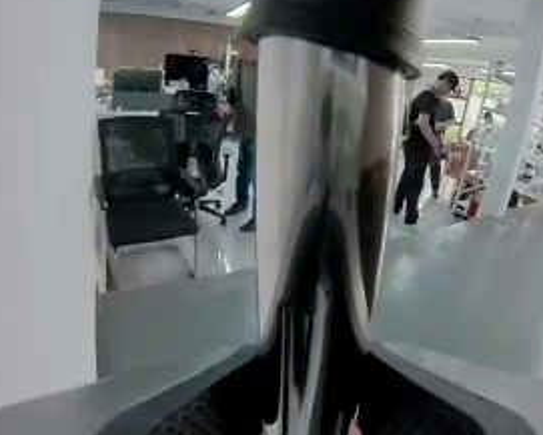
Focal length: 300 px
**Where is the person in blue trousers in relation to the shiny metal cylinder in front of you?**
The person is behind the cylinder, partly hidden by its left side.

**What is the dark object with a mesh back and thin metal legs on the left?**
It is a chair.

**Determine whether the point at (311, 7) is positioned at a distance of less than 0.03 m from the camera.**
no

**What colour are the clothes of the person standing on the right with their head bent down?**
Black

